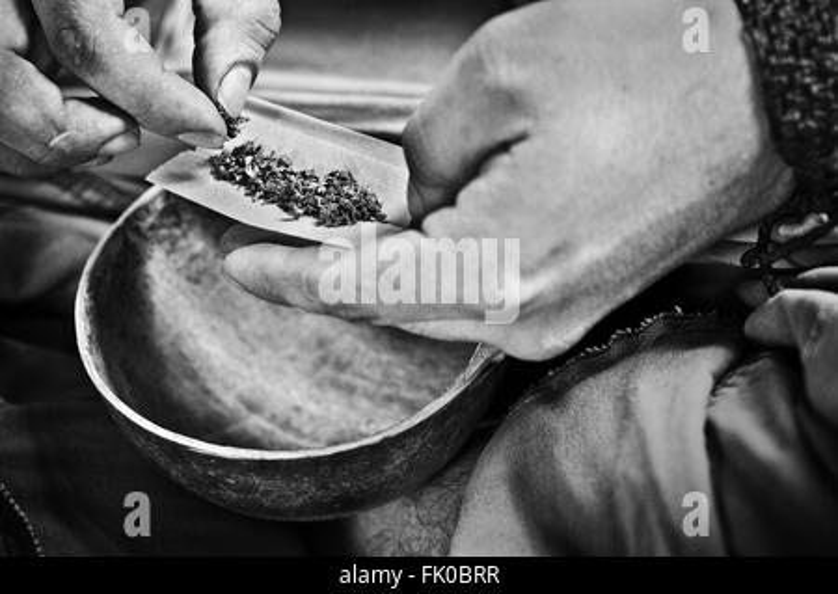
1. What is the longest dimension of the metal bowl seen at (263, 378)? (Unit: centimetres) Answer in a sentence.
Along its longest axis, the metal bowl seen at (263, 378) measures 13 cm.
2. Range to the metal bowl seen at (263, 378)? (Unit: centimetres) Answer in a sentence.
The depth at the metal bowl seen at (263, 378) is 47 cm.
